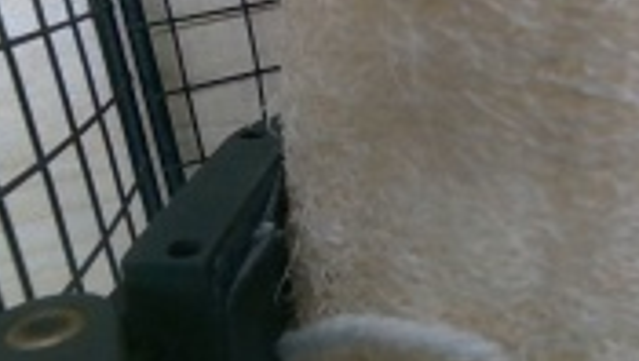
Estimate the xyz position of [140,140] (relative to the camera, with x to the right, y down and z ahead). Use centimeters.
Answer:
(-3.1, -0.8, 15.4)

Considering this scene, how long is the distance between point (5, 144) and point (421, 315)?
0.359 feet

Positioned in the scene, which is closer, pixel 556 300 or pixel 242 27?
pixel 556 300

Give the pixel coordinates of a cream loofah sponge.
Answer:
(615,74)

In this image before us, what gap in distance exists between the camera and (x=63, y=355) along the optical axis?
0.068m

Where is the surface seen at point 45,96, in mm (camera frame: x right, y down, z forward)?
(-47, -15, 151)

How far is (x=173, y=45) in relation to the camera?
15.1cm

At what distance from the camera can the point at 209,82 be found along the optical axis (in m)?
0.154

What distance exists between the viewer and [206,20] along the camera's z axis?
0.151 metres

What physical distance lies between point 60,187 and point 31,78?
0.020 meters

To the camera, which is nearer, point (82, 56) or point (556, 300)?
point (556, 300)

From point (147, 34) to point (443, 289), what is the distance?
10.2 cm

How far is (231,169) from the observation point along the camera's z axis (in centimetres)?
8.5

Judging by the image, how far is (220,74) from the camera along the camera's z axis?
0.504 ft

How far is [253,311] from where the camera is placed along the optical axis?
7.7cm

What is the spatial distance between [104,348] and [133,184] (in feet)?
0.296

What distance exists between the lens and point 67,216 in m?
0.158

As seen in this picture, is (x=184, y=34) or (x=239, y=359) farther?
(x=184, y=34)
